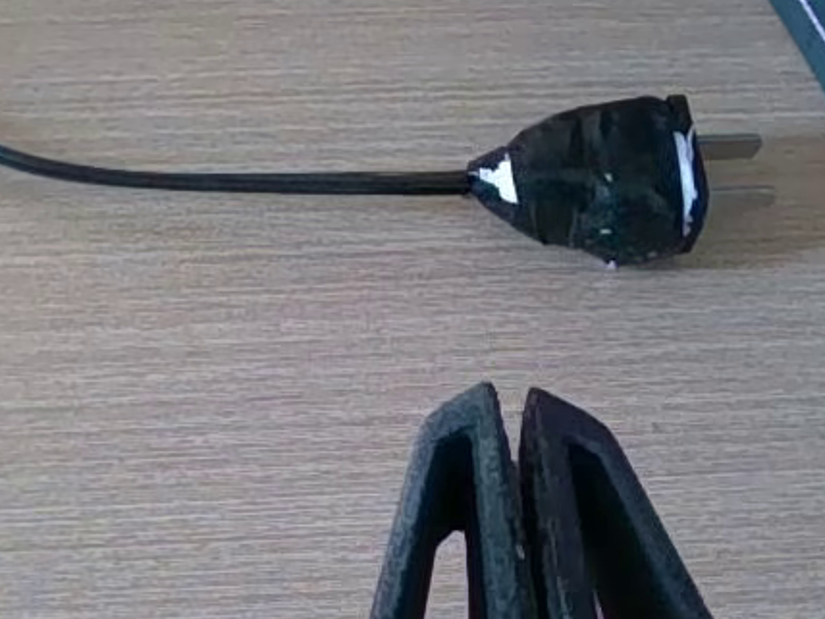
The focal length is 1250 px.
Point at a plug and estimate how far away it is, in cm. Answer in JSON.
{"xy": [596, 182], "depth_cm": 22.7}
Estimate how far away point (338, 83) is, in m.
0.26
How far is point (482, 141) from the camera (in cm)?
25.4
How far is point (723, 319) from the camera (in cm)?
24.2
